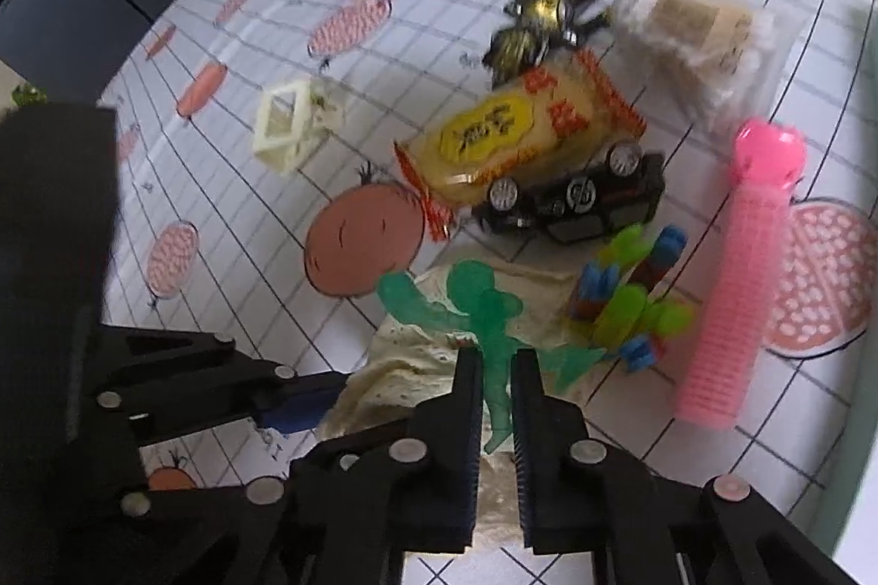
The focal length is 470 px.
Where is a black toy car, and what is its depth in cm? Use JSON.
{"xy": [609, 195], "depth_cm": 15.2}
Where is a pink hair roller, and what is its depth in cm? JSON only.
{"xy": [768, 155], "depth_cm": 13.7}
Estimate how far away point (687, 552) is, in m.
0.061
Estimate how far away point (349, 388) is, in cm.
15.3
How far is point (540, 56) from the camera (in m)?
0.194
